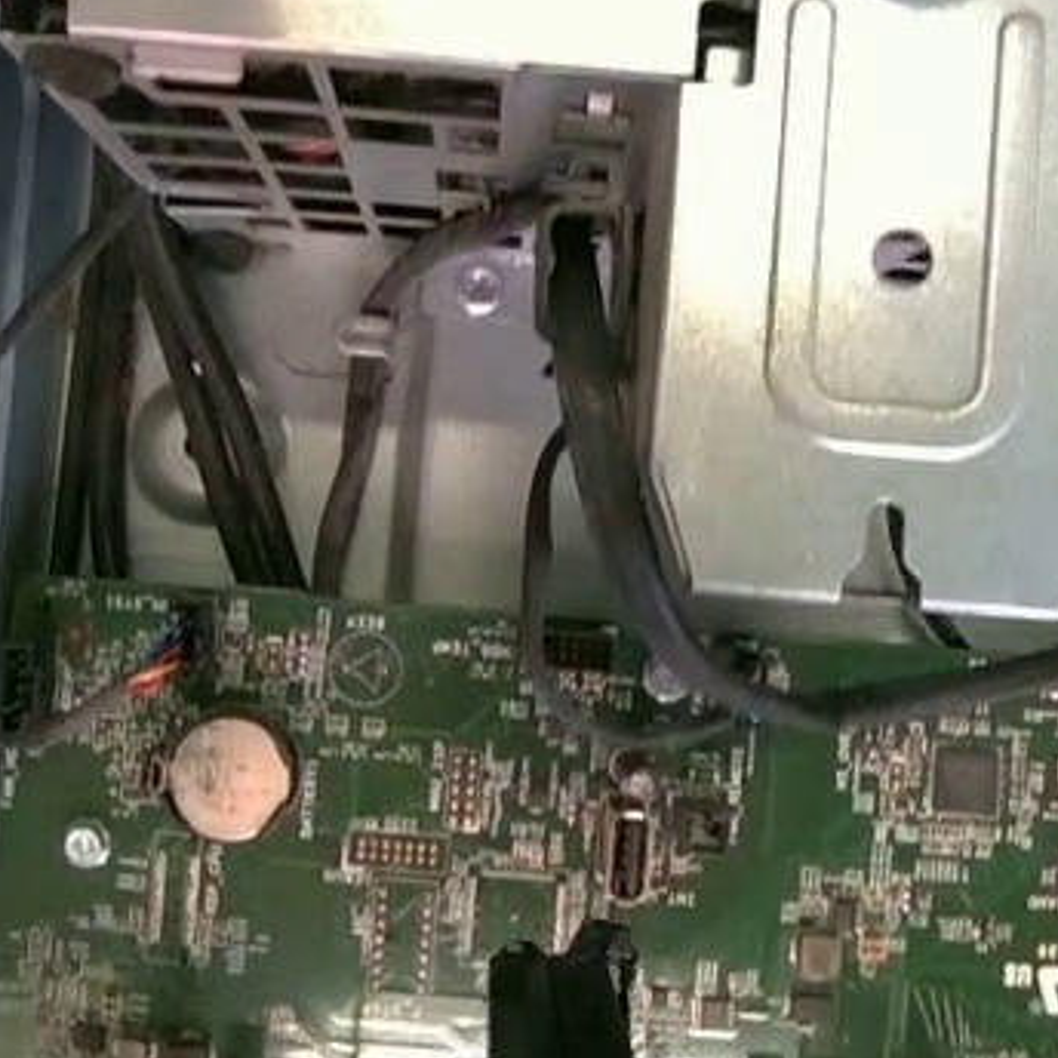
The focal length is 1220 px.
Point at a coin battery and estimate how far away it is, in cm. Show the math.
Pixel: (232, 770)
Edges: (185, 735), (272, 822)
Apparent size = sqrt((272 - 185)^2 + (822 - 735)^2) = 123 px
True size: about 2.0 cm
Distance from the camera = focal length * true size / apparent size = 1220 * 2.0 / 123 = 19.8 cm
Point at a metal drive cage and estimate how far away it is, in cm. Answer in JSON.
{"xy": [881, 201], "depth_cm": 12.6}
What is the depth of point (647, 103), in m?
0.135
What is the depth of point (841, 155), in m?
0.126
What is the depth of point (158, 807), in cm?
20.6
